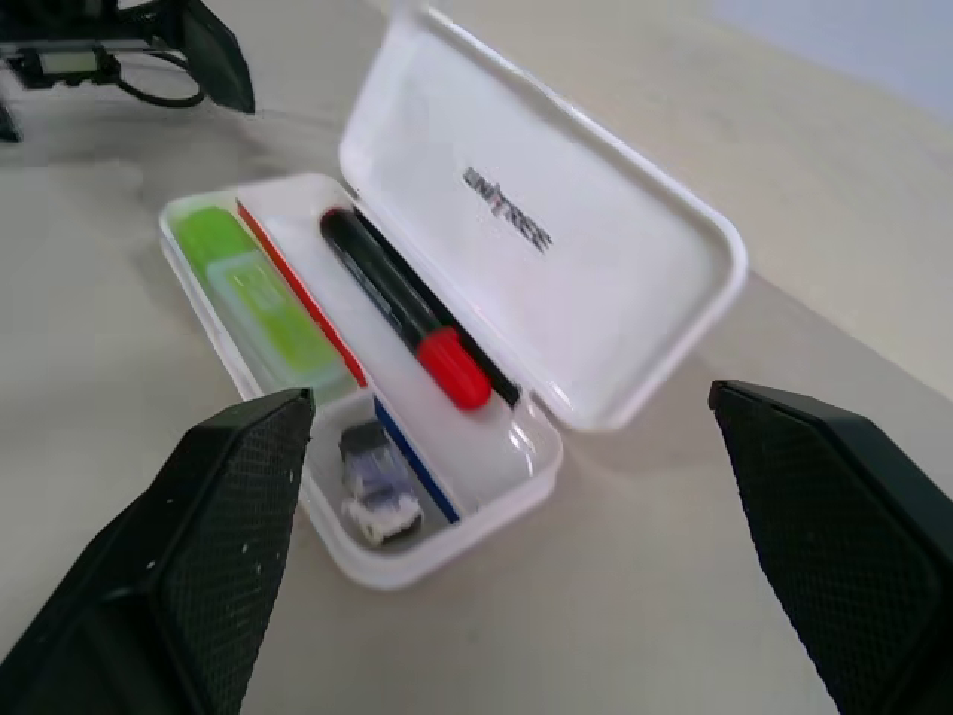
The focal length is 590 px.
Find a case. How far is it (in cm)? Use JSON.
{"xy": [581, 264], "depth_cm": 20.8}
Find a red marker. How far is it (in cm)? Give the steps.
Position in the image: (432, 341)
Opposite edges: (389, 321), (419, 297)
Apparent span = √((419 − 389)² + (321 − 297)²) = 38 px
Real span ≈ 1.6 cm
Depth = focal length × real span ÷ apparent span = 590 × 1.6 ÷ 38 = 24.8 cm
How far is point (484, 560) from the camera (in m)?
0.192
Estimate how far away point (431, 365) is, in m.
0.230
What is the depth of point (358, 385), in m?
0.214
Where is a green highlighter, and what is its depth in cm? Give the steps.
Position in the image: (286, 350)
Opposite edges: (226, 328), (289, 289)
Apparent span = √((289 − 226)² + (328 − 289)²) = 74 px
Real span ≈ 2.9 cm
Depth = focal length × real span ÷ apparent span = 590 × 2.9 ÷ 74 = 23.1 cm
